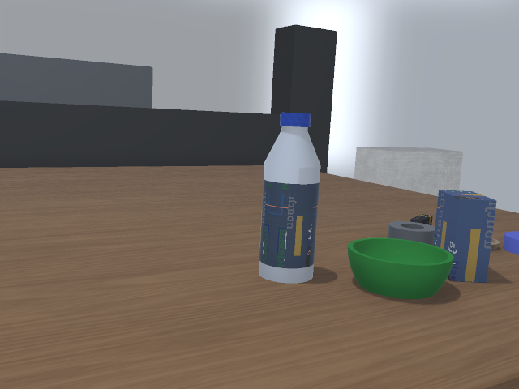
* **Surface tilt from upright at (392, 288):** 26°
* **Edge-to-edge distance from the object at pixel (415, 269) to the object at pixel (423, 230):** 5.4 inches
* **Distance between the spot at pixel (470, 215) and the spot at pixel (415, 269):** 4.4 inches
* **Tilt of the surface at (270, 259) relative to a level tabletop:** 90°
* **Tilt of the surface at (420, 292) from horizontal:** 62°
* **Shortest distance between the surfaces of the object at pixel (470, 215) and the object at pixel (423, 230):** 3.6 inches
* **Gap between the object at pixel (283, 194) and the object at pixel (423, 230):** 8.0 inches
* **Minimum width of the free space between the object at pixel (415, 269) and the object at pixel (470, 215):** 0.6 inches
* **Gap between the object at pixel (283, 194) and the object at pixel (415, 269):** 1.3 inches
